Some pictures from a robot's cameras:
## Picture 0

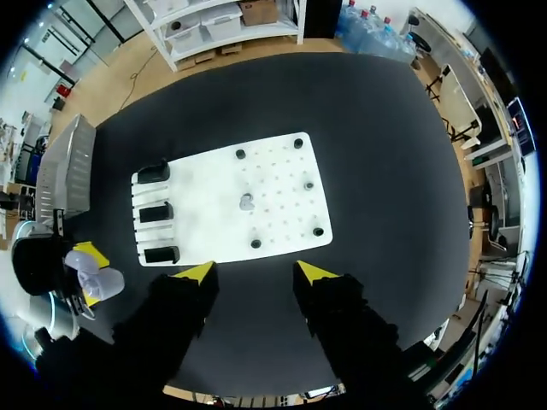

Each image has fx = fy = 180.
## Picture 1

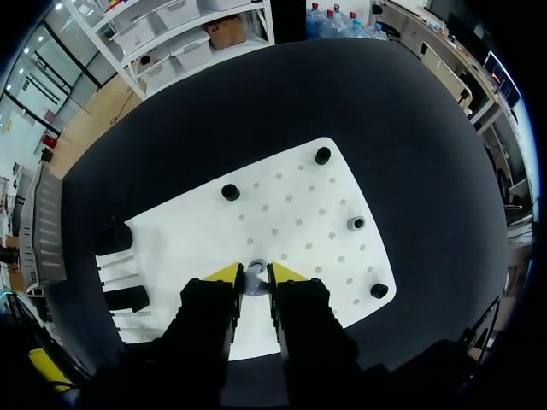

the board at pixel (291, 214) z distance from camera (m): 0.136
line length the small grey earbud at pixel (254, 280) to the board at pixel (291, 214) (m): 0.059
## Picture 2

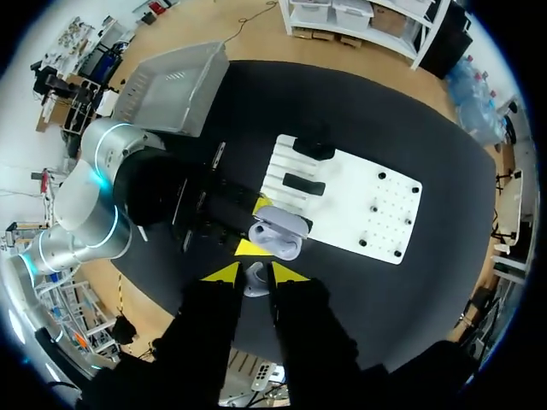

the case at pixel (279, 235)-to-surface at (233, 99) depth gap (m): 0.187
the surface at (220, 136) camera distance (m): 0.345
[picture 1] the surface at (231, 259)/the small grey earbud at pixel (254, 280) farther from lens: surface at (231, 259)
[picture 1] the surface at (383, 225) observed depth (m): 0.130
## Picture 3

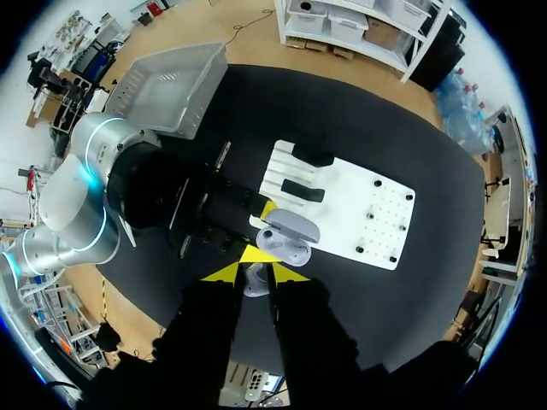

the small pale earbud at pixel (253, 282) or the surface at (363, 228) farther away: surface at (363, 228)
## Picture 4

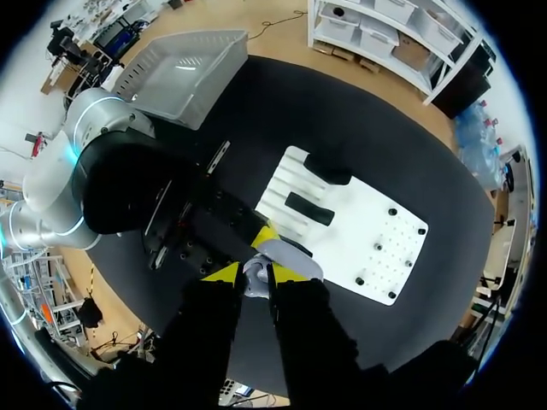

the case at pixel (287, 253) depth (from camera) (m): 0.112
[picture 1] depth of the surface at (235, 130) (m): 0.167
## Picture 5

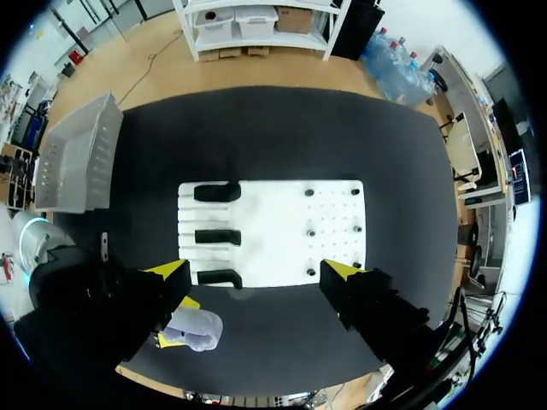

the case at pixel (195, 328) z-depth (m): 0.091
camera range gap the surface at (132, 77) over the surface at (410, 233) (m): 0.891
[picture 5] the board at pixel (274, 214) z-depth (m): 0.259
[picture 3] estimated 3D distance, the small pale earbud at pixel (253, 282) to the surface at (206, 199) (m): 0.094
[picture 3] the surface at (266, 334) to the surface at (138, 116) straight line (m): 0.630
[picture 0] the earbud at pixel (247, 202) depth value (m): 0.222
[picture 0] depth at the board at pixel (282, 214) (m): 0.232
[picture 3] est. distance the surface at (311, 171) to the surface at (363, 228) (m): 0.136
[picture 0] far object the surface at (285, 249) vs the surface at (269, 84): surface at (269, 84)
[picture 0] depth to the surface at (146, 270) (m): 0.240
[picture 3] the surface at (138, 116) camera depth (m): 0.383
